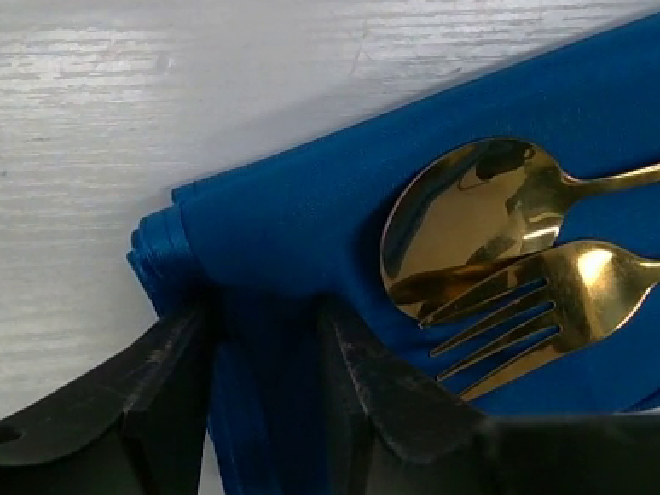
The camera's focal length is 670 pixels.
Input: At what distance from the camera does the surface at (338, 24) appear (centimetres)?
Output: 13.9 cm
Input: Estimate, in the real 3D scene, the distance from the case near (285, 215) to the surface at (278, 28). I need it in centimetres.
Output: 3.9 cm
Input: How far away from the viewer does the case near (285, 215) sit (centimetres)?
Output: 13.6 cm
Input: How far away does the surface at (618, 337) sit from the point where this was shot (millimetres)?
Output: 153 mm
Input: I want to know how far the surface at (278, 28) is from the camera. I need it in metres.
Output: 0.137 m
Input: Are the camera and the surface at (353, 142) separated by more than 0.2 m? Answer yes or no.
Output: no
